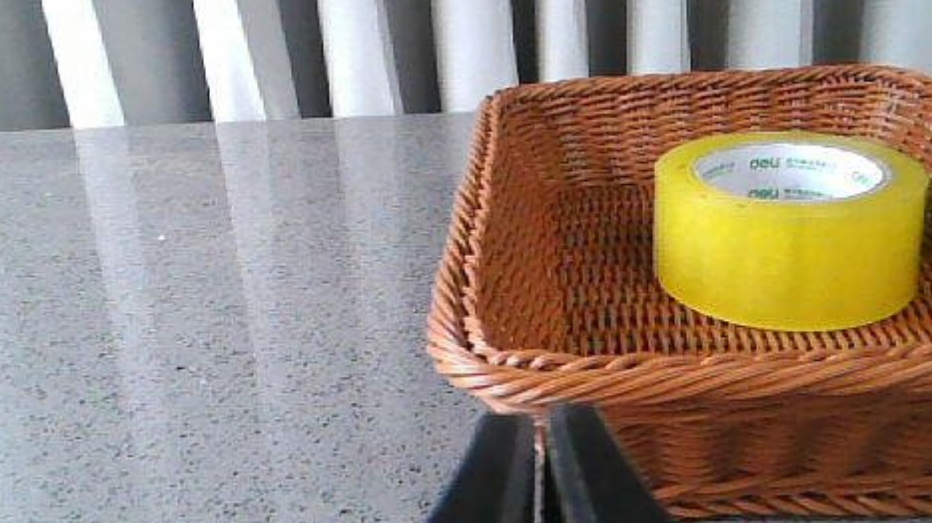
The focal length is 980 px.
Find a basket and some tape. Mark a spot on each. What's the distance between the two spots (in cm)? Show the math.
Basket: pixel (757, 370), depth ≈ 25.1 cm
Tape: pixel (791, 228), depth ≈ 37.1 cm
Gap in the image plane ≈ 5.2 cm
Depth gap = 37.1 - 25.1 = 12.0 cm
Total distance = √(gap in the image plane² + depth gap²) = √(5.2² + 12.0²) = 13.1 cm
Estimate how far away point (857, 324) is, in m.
0.387
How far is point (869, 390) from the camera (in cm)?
24.8
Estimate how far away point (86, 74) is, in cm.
76.2
